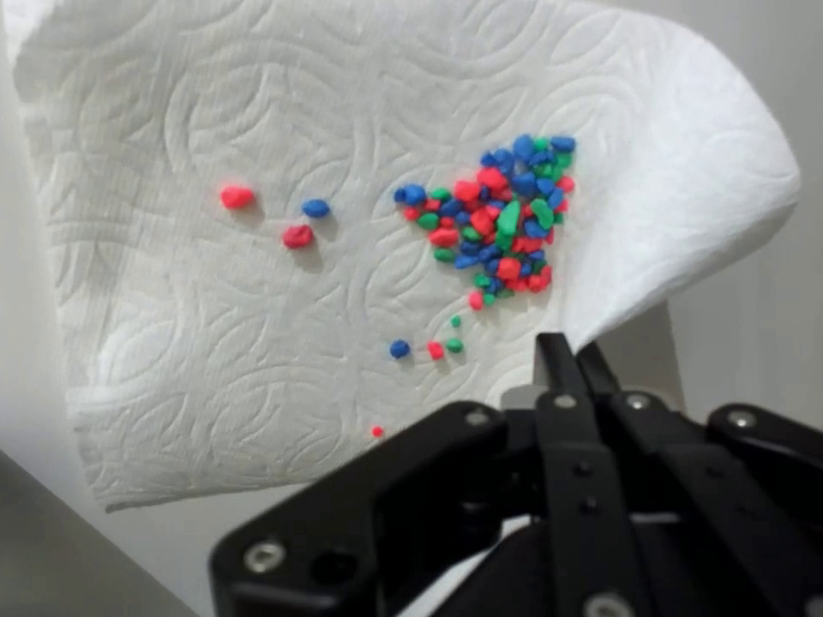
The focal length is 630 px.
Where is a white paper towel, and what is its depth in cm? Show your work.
Position in the image: (334, 99)
Opposite edges: (51, 256), (790, 153)
Size in pixels = √((790 - 51)² + (256 - 153)²) = 746 px
True size ≈ 19.9 cm
Distance = focal length · true size / size in pixels = 630 · 19.9 / 746 = 16.8 cm
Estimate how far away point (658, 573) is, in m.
0.08
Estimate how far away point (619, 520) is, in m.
0.09
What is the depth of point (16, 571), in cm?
23.2
